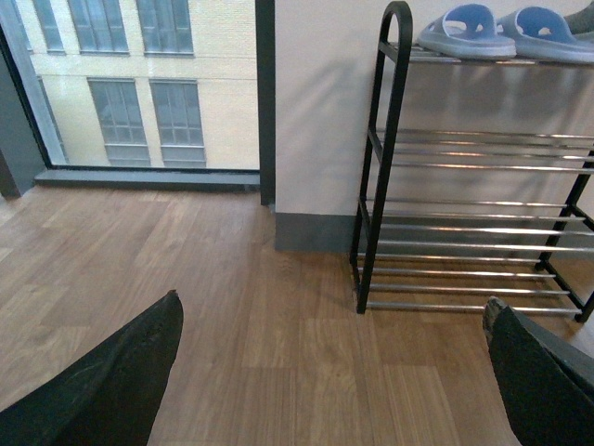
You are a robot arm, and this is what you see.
Q1. depth from camera for the spot at x=262, y=198
(Unit: mm) Answer in JSON.
A1. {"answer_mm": 1188}

Q2. Check whether the distance from the camera to the spot at x=334, y=348 exceeds 600 mm. Answer in JSON.
A2. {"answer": true}

Q3. Estimate the distance from the camera to the spot at x=274, y=372. (Unit: mm) Answer in JSON.
A3. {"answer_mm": 671}

Q4. From where this photo was taken, how far away is the spot at x=381, y=298? (Unit: mm) Answer in JSON.
A4. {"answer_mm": 830}

